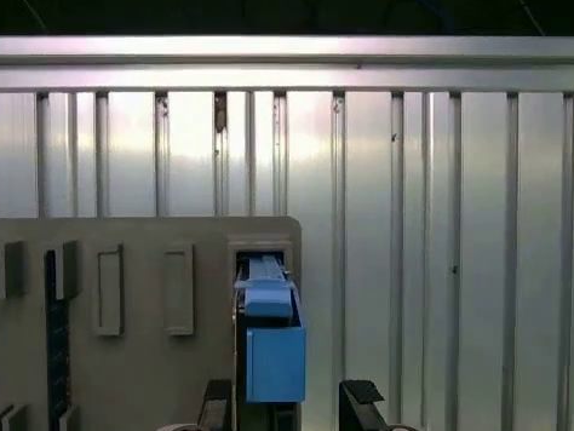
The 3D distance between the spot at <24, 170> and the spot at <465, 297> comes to 0.314 m.
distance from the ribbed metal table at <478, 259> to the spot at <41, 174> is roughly 0.306 m
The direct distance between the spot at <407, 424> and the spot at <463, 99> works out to 0.228 m.
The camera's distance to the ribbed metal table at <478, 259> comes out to 0.341 m.
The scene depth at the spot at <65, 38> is 0.311 m.
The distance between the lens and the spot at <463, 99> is 0.335 m.
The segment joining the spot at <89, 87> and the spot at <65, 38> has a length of 0.036 m.
